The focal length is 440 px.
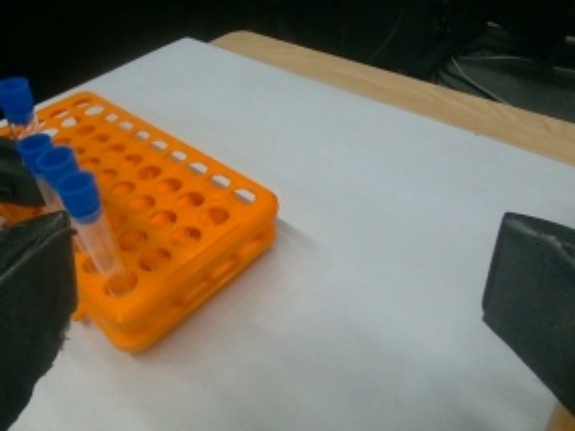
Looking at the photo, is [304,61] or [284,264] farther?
[304,61]

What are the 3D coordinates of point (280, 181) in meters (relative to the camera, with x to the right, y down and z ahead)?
(-0.007, -0.028, 0.357)

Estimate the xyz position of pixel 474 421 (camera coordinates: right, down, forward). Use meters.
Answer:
(0.088, 0.098, 0.222)

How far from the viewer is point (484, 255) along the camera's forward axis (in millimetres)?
297

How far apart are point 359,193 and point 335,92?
0.16 meters

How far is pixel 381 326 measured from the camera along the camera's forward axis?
0.853ft

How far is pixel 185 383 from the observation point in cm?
23.5

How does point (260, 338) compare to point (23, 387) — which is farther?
point (260, 338)

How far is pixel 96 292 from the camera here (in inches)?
8.56

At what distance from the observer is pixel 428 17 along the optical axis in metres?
1.52

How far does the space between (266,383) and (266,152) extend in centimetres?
20.9

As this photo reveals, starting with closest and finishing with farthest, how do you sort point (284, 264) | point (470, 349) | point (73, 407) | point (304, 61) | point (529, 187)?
point (73, 407)
point (470, 349)
point (284, 264)
point (529, 187)
point (304, 61)

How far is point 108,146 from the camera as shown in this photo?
1.043 feet

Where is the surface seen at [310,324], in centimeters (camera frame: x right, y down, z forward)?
(1.3, 6.4, 26.1)

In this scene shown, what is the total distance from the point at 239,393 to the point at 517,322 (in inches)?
6.97

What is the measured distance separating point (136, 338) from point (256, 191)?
0.11m

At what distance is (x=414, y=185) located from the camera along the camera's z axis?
13.73 inches

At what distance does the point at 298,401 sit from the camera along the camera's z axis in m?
0.23

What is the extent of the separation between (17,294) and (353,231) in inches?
10.47

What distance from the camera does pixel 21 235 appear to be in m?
0.07

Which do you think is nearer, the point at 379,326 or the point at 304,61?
the point at 379,326

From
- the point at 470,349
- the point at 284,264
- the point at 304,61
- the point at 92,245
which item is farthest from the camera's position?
the point at 304,61

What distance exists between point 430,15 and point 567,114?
0.56m
